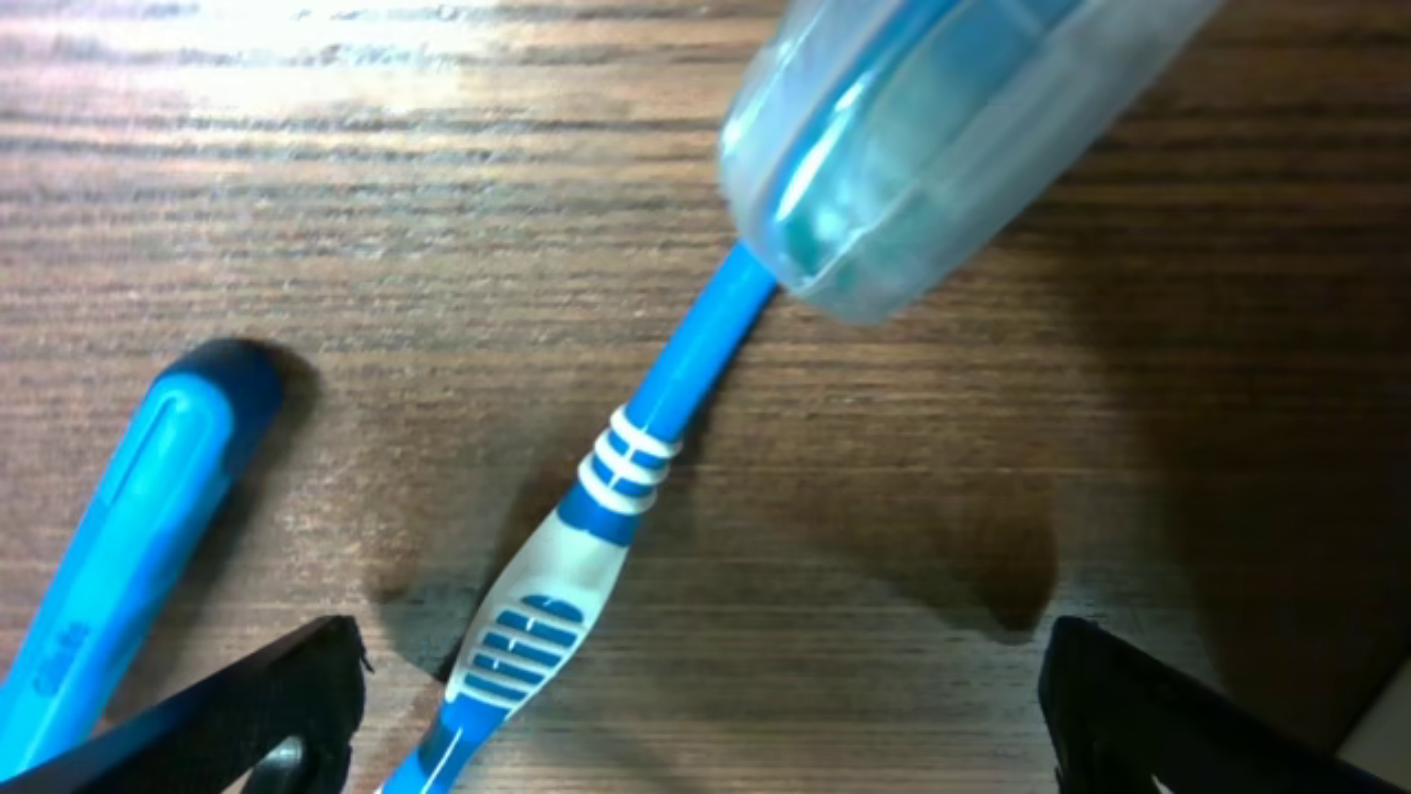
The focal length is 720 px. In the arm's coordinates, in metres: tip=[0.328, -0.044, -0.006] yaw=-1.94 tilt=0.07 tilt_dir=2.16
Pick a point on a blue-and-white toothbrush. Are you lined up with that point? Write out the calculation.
Blue-and-white toothbrush: pixel (541, 607)
Spot straight below the gripper: (701, 619)
Error right in the picture: about -0.017 m
Error up in the picture: about 0.015 m
Picture right, in the arm's axes = (cos(yaw), sin(yaw)) = (cos(-1.94), sin(-1.94)) = (-0.361, -0.933)
Picture up, in the arm's axes = (-sin(yaw), cos(yaw)) = (0.933, -0.361)
Move = error right * picture right + error up * picture up = -0.017 * (-0.361, -0.933) + 0.015 * (0.933, -0.361) = (0.020, 0.010) m
New position = tip + move = (0.328, -0.044) + (0.020, 0.010) = (0.348, -0.034) m
Distance to move = sqrt(0.020^2 + 0.010^2) = 0.022 m
Lined up (within 0.02 m)? 0.022 >= 0.02, so no
